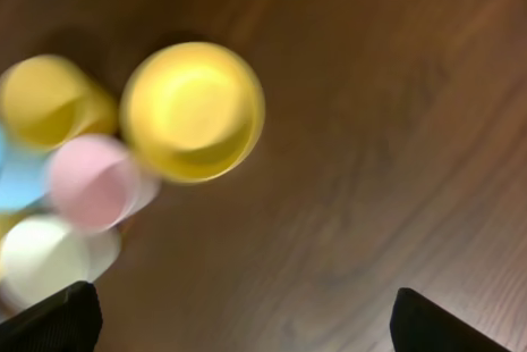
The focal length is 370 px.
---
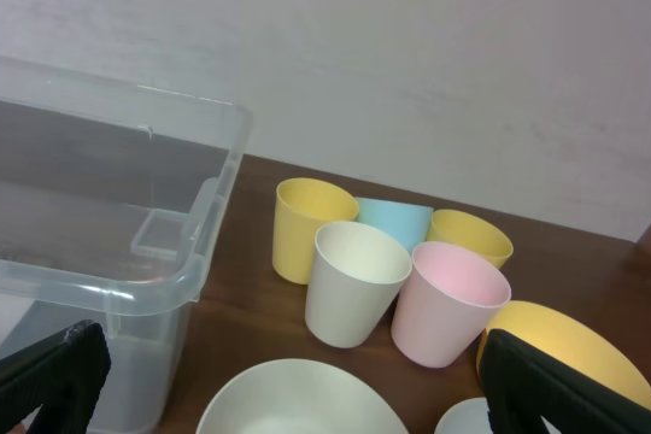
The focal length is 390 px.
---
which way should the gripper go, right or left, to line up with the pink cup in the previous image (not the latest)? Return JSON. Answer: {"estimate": "left"}
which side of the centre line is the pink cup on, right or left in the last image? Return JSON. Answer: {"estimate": "right"}
